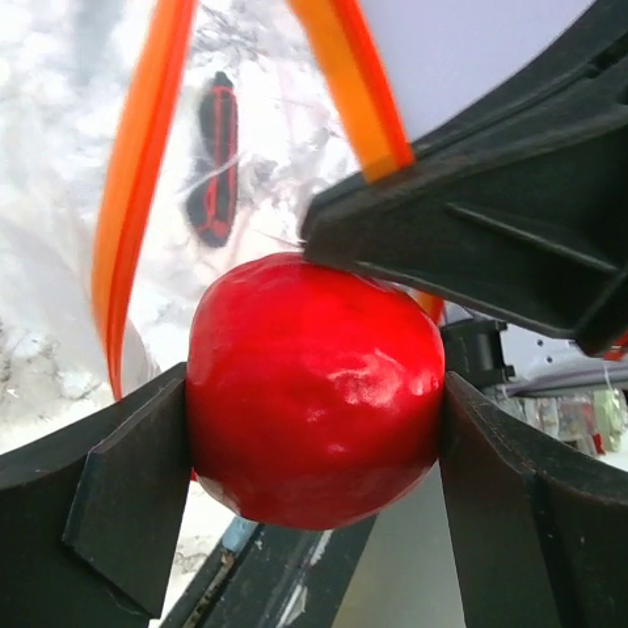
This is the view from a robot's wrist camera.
At which pixel can you see a round red fruit, and how far away, in inches? Don't guess: give 'NOT_FOUND' if it isn't shown.
=> [314, 390], 4.4 inches
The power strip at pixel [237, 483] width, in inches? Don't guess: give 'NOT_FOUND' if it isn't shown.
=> NOT_FOUND
